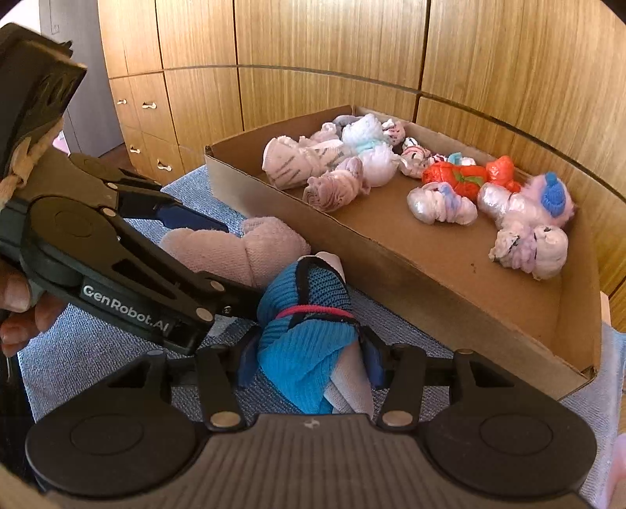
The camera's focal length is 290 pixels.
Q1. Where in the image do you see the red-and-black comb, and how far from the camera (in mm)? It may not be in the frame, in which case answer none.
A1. none

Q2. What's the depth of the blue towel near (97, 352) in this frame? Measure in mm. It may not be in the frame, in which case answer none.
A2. 141

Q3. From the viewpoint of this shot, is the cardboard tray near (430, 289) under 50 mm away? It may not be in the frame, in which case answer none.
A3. no

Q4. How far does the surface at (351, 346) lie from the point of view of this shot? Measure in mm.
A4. 108

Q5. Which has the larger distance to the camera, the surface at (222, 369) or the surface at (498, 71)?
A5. surface at (498, 71)

